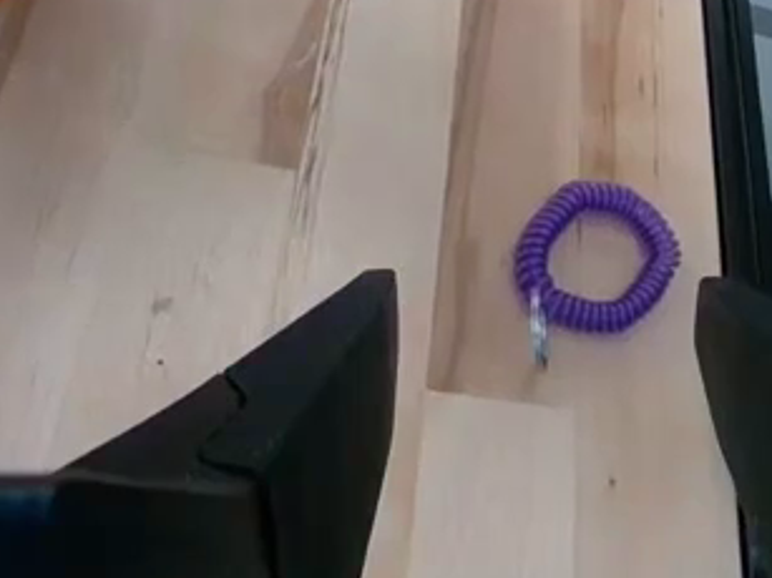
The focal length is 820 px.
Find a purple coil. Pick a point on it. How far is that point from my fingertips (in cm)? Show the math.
Where the fingertips would meet: pixel (548, 322), depth ≈ 11.0 cm
Purple coil: pixel (587, 197), depth ≈ 25.3 cm
Ahead = object depth − fingertip depth = 25.3 − 11.0 = 14.3 cm
Right of the fingertips ≈ 2.5 cm
Down from the fingertips ≈ -1.4 cm
Straight-line distance = √(ahead² + right² + down²) = √(14.3² + 2.5² + (-1.4)²) = 14.6 cm
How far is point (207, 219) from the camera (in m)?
0.221
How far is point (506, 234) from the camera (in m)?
0.246
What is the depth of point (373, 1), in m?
0.268
